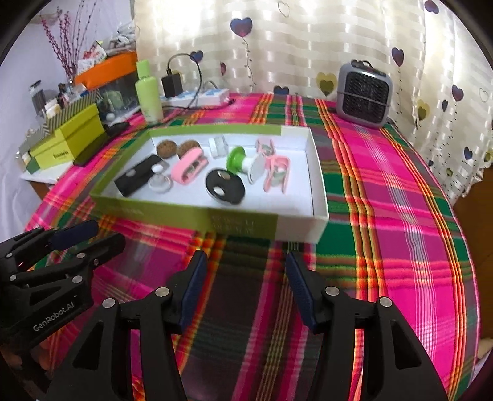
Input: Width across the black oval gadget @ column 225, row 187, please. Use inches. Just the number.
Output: 1.6
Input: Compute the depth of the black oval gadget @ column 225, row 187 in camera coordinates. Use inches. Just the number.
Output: 6.8
